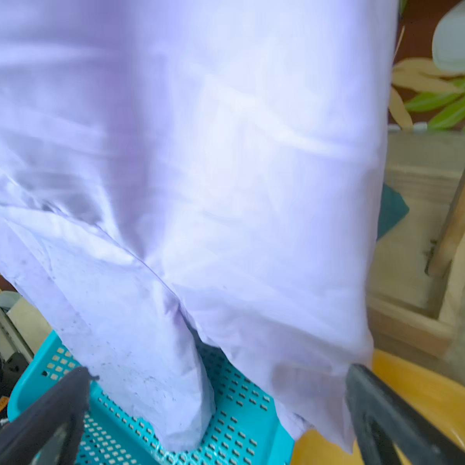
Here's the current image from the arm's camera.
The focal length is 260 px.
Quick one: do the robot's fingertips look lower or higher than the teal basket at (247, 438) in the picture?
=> higher
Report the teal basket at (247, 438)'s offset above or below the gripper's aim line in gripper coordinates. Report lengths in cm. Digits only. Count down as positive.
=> 26
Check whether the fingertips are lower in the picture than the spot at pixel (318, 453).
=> no
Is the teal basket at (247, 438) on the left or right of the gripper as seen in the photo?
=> right
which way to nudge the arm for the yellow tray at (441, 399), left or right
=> right
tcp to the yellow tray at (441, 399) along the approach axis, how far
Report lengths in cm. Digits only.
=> 10
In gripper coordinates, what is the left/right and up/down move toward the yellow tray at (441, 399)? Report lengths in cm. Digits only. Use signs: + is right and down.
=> [21, 16]
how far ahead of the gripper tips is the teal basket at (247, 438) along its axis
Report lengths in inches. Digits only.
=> 5
